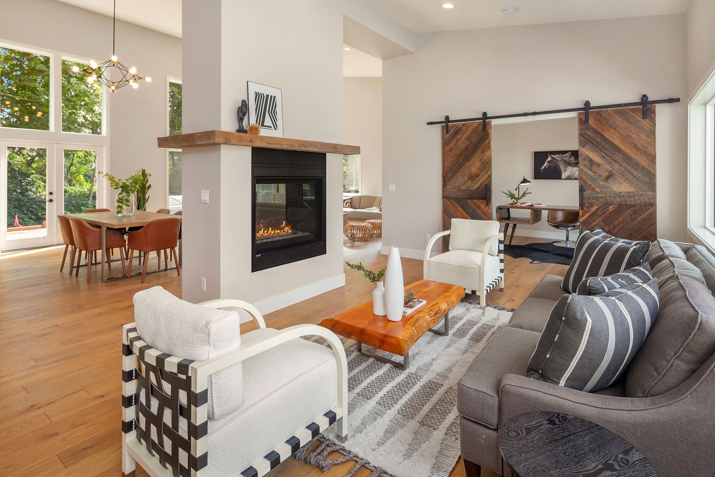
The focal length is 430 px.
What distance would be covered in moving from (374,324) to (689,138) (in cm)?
424

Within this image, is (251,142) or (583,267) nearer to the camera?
(583,267)

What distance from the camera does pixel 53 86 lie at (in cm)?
726

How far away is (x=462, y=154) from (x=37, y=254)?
6.73 m

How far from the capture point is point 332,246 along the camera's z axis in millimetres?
4729

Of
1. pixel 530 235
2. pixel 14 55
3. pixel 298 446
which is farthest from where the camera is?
pixel 530 235

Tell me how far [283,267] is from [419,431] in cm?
237

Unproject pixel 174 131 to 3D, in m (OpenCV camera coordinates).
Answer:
(-3.71, -2.16, 8.78)

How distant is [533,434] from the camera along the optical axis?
3.83 ft

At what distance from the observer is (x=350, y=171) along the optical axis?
1245 centimetres

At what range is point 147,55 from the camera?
8164 millimetres

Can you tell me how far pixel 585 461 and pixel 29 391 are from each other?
285 cm

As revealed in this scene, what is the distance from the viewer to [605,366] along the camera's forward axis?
1.45 metres

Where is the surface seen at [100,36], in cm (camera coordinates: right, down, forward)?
(-452, -356, 762)

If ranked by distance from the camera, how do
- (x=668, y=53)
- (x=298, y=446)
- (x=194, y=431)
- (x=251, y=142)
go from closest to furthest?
(x=194, y=431) → (x=298, y=446) → (x=251, y=142) → (x=668, y=53)

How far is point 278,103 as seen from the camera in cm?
394

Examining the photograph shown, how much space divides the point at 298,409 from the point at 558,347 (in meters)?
1.02

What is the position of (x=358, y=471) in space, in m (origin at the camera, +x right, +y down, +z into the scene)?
(0.01, 0.98, 1.79)

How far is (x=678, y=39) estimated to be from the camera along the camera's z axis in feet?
15.6

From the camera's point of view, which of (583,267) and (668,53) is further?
(668,53)

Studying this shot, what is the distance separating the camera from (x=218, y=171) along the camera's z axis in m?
3.46

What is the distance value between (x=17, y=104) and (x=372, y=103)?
7.72m
